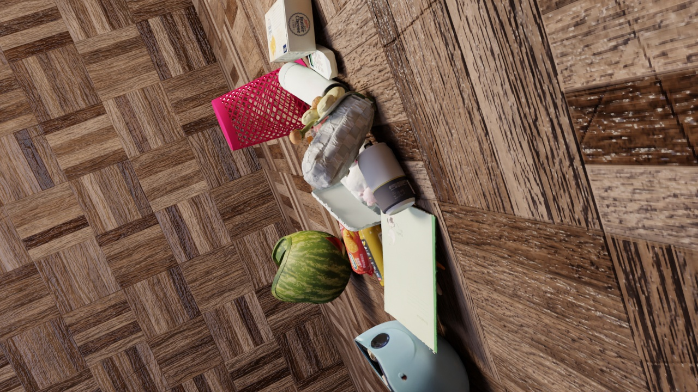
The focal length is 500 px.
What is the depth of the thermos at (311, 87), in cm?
102.2
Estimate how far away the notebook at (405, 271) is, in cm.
91.0
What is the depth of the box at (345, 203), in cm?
106.6
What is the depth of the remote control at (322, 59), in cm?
97.1
